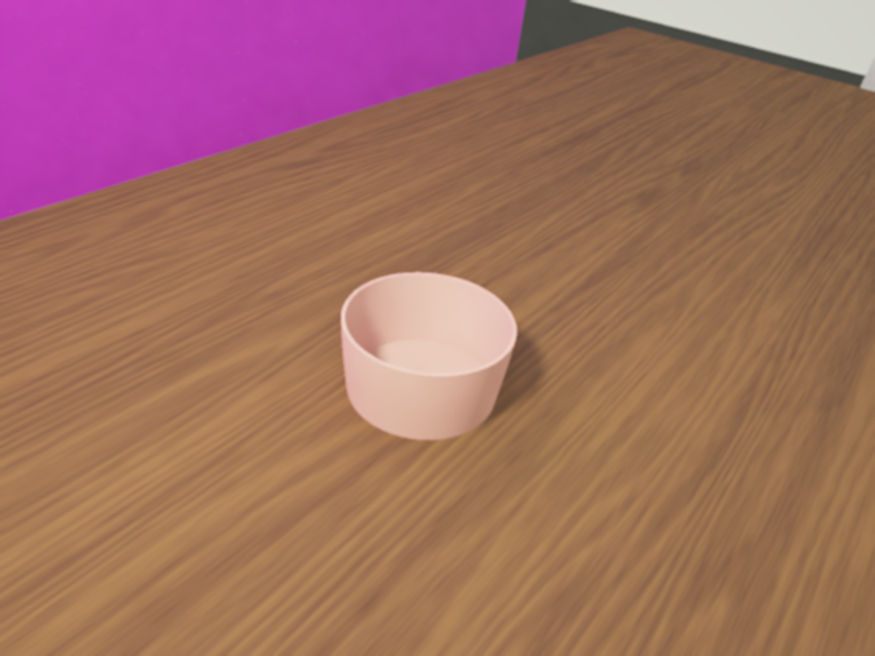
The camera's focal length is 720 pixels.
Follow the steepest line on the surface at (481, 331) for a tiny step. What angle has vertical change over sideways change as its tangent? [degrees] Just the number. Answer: 85
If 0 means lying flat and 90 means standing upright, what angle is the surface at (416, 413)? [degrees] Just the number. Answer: 84
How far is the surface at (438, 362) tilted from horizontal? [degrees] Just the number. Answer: 0
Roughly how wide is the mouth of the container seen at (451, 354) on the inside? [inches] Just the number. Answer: 3.3
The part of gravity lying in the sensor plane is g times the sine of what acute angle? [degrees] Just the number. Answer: 54
